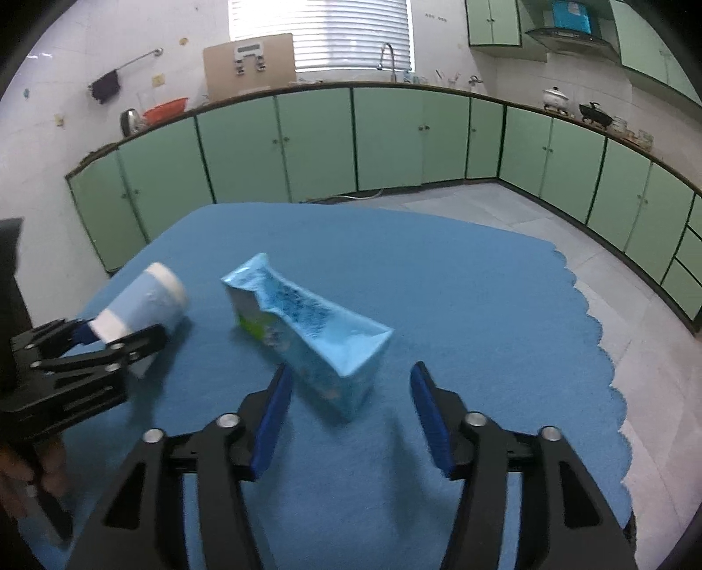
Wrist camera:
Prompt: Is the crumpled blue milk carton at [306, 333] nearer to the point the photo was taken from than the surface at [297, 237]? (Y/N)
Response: Y

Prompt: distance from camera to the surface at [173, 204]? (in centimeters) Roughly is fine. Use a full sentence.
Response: The range from the camera to the surface at [173, 204] is 118 cm.

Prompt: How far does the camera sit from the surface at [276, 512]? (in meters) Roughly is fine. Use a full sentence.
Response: The camera sees the surface at [276, 512] at a depth of 0.10 m.

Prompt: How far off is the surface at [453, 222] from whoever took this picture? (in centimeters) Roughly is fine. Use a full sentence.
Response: The surface at [453, 222] sits 31 cm from the camera.

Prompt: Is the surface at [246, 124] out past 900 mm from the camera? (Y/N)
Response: Y

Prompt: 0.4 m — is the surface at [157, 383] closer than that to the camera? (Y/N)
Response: Y

